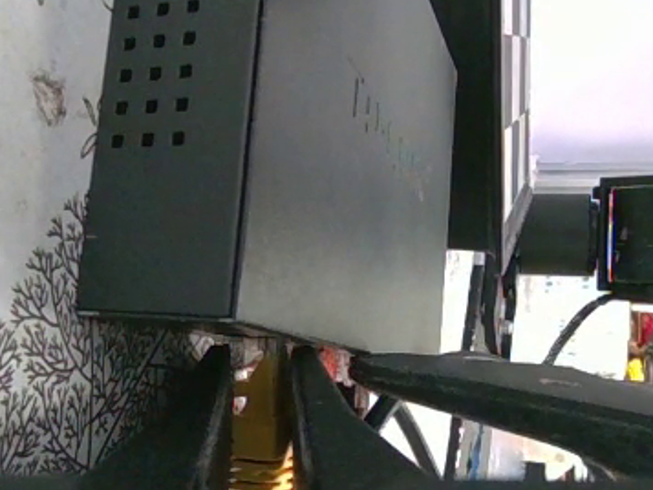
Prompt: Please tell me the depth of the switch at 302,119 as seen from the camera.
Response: 5.0in

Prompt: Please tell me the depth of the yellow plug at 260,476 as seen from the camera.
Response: 5.3in

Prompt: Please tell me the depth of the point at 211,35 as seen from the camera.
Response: 4.4in

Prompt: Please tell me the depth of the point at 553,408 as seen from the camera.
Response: 5.6in

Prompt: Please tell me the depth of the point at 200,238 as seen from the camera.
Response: 4.1in

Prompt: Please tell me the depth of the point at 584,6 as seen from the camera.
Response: 31.8in

